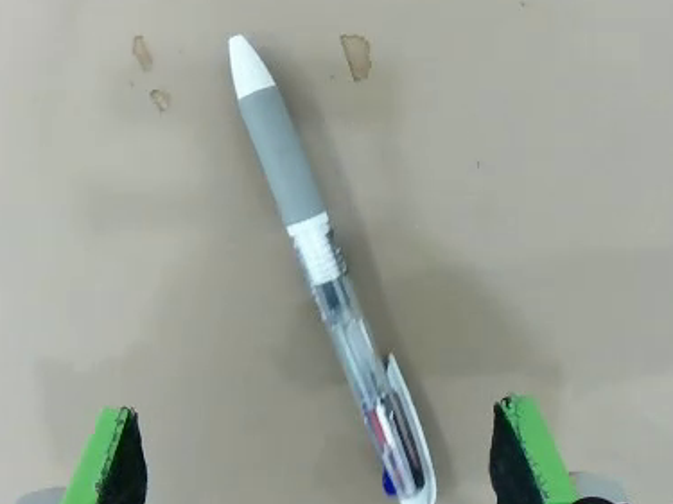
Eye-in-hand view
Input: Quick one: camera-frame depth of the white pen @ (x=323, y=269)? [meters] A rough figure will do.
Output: 0.16 meters
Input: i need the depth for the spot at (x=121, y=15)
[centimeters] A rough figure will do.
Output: 16 centimeters
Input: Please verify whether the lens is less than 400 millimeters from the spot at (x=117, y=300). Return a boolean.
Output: true
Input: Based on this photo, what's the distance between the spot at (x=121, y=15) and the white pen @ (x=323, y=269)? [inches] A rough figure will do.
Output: 4 inches
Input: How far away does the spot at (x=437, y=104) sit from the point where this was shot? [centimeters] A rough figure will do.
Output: 16 centimeters
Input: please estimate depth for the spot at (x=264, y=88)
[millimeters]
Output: 159 millimeters
